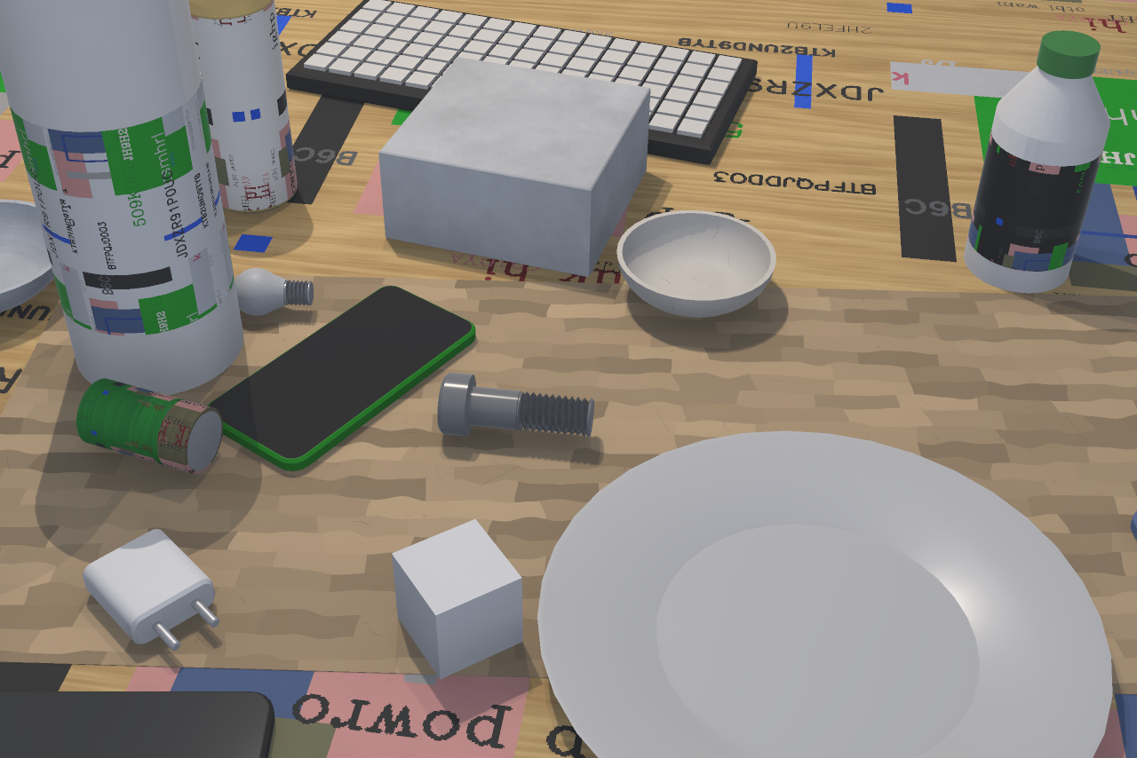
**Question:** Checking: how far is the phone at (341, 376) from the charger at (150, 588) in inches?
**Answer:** That's roughly 6.6in.

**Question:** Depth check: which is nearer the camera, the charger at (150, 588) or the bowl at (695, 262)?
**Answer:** The charger.

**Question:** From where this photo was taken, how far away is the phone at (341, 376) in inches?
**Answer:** It's roughly 29.5in from the lens.

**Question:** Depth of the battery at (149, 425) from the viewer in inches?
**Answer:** Around 27.1in.

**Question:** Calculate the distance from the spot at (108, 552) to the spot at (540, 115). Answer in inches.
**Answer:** Estimated: 14.3in.

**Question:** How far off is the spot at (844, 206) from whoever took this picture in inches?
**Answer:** Its depth is about 35.3in.

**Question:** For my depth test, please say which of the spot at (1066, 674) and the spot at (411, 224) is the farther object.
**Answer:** Probably the spot at (411, 224).

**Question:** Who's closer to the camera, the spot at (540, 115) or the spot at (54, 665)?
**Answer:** The spot at (54, 665), by the look of it.

